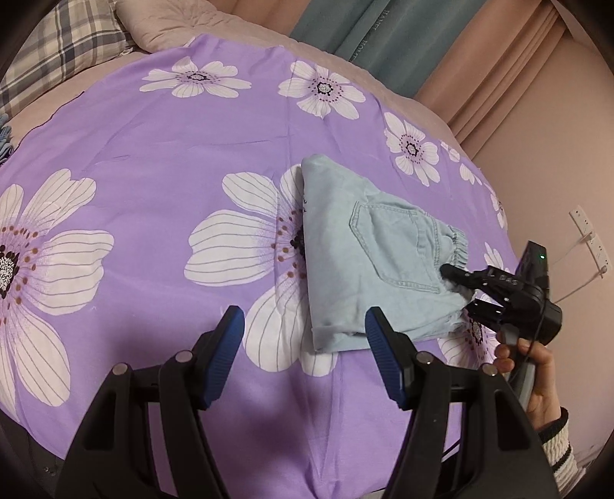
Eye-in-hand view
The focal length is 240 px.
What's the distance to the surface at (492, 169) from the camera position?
1.222 meters.
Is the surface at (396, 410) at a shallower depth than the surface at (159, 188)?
Yep.
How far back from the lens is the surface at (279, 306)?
0.177 meters.
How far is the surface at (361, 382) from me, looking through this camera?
0.167 meters.
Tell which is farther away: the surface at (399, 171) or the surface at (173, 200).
The surface at (399, 171).
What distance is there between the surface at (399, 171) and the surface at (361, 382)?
0.452 meters.
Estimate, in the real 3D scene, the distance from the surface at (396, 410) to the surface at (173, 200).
0.276 meters.
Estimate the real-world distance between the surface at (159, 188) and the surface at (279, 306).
0.160 meters.
